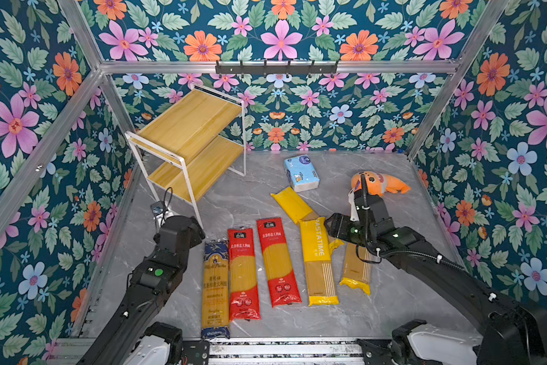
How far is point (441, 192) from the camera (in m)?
1.087
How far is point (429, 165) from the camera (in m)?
1.154
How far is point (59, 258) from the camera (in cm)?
81.2
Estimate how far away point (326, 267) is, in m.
0.881
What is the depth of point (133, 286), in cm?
53.7
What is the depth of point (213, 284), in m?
0.858
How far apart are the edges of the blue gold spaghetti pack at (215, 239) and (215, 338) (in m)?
0.288
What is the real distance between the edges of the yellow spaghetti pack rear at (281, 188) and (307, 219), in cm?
15.2
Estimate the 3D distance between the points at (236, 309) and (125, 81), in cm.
84.7
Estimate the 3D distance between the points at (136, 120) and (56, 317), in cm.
71.3
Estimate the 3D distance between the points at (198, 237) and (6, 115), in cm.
51.4
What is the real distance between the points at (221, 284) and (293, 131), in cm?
66.2
